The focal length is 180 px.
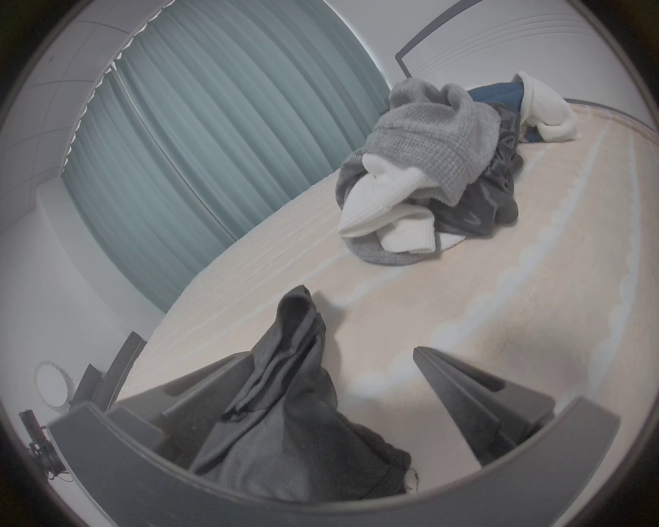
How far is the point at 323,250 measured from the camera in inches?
10.03

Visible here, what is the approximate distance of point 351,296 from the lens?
0.521 feet

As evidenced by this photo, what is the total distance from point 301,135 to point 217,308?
1.263 metres

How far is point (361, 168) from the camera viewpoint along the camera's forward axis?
0.211m

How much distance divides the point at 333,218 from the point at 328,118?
1198mm

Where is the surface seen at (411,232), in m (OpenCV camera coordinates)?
(0.064, -0.024, 0.130)

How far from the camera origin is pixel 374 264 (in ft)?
0.568

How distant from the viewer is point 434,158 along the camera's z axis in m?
0.087

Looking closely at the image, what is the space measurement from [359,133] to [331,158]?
0.985 feet

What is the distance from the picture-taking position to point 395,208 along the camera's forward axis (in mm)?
128

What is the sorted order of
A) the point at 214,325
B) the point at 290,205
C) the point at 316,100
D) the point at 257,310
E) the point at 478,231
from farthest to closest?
the point at 316,100
the point at 290,205
the point at 214,325
the point at 257,310
the point at 478,231

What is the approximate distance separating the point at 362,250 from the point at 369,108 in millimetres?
1495

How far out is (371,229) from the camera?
14.9 cm

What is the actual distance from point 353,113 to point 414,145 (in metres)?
1.438

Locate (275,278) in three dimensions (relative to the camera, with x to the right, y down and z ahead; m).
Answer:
(-0.088, 0.024, 0.281)

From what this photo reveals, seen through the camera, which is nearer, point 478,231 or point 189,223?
point 478,231

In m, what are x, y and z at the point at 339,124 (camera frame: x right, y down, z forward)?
(0.079, -1.022, 1.094)

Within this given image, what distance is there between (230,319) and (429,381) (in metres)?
0.289

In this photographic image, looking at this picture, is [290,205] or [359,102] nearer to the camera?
[290,205]

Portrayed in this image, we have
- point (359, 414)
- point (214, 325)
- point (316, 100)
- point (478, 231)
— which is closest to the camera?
point (359, 414)

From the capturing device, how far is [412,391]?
3.05 inches

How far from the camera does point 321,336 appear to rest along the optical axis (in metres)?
0.126

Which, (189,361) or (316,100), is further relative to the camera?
(316,100)
